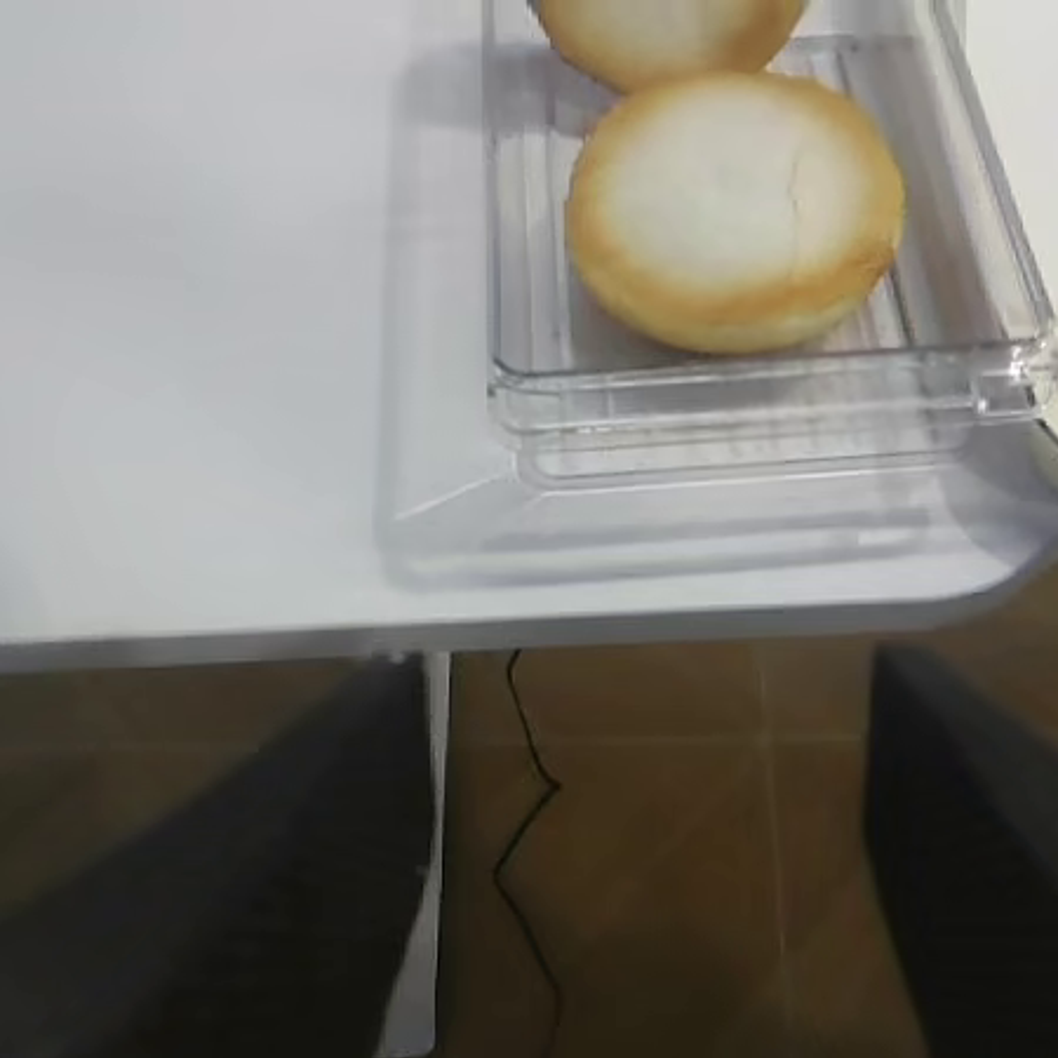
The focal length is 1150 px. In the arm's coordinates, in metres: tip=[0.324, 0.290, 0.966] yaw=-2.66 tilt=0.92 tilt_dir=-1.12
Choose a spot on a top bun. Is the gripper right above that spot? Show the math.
Top bun: at (638, 45)
Spot straight below the gripper: (607, 996)
Offset right in the image ≈ 0.007 m
Offset up in the image ≈ 0.273 m
Image right, in the arm's axes = (cos(yaw), sin(yaw)) = (cos(-2.66), sin(-2.66)) = (-0.886, -0.463)
Image up, in the arm's axes = (-sin(yaw), cos(yaw)) = (0.463, -0.886)
Move = offset right × image right + offset up × image up = 0.007 × (-0.886, -0.463) + 0.273 × (0.463, -0.886) = (0.120, -0.245) m
New position = tip + move = (0.324, 0.290) + (0.120, -0.245) = (0.444, 0.045) m
Length of the move = √(0.120² + (-0.245)²) = 0.273 m
Lined up (within 0.02 m)? 0.273 ≥ 0.02, so no
